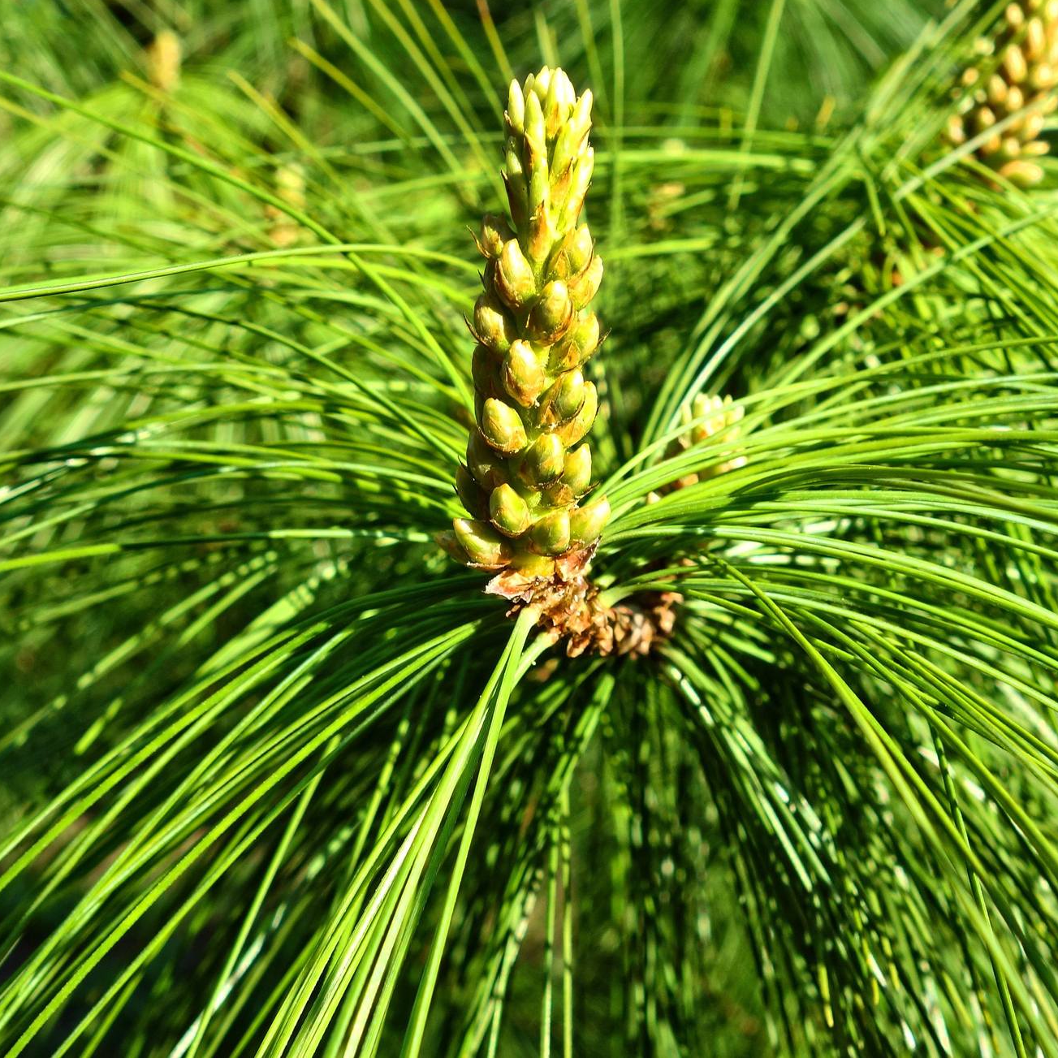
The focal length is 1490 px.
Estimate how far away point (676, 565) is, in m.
0.282
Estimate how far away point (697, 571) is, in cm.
29.2
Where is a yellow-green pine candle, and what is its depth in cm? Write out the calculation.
Pixel: (534, 347)
Opposite edges: (522, 580), (551, 68)
Size in pixels = sqrt((551 - 522)^2 + (580 - 68)^2) = 513 px
True size: about 8.5 cm
Distance = focal length * true size / size in pixels = 1490 * 8.5 / 513 = 24.7 cm
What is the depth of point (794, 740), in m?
0.307
